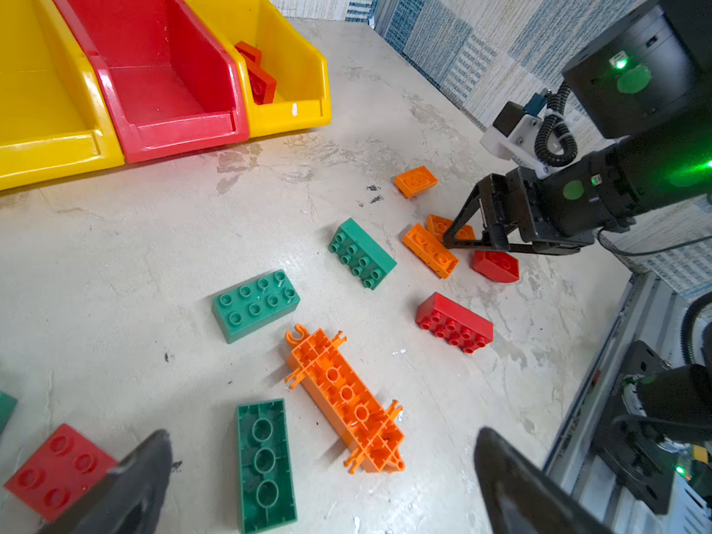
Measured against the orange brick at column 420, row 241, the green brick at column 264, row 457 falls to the left in the image.
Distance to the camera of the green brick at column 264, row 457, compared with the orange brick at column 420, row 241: closer.
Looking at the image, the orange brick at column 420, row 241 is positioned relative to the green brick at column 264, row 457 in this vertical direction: up.
